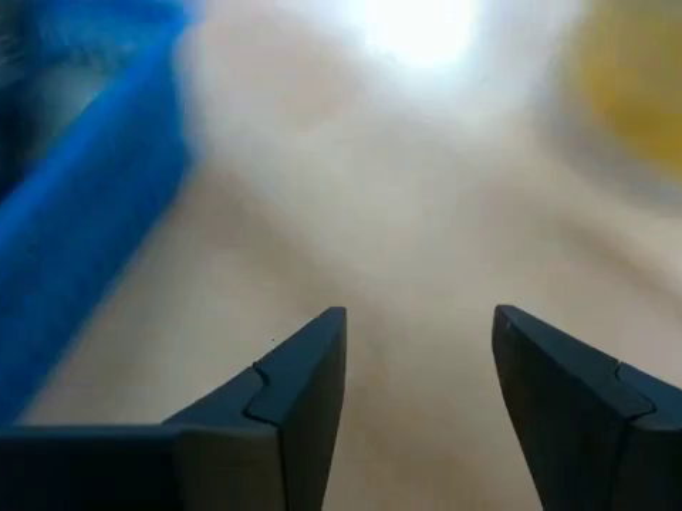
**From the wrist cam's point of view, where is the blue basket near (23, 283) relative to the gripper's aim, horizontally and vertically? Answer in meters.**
0.092 to the left / 0.014 up

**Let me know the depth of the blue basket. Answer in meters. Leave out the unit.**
0.103

